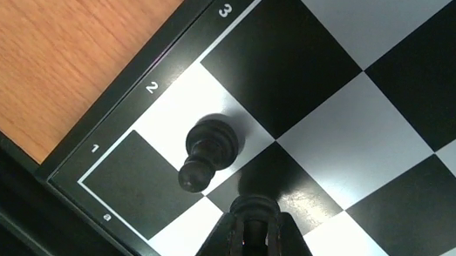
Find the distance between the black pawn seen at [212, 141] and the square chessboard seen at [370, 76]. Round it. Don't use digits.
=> five centimetres
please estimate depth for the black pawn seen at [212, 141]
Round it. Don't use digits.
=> ten centimetres
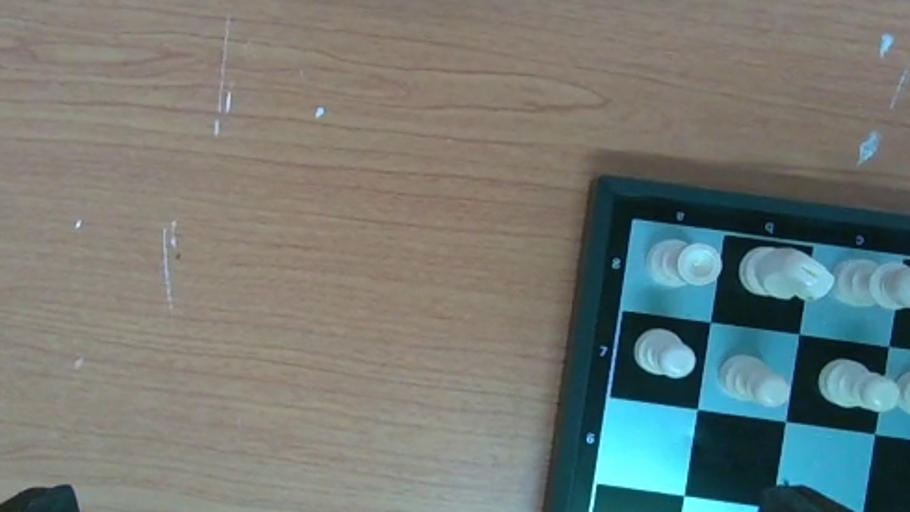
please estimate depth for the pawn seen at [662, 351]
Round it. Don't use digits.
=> twenty-four centimetres
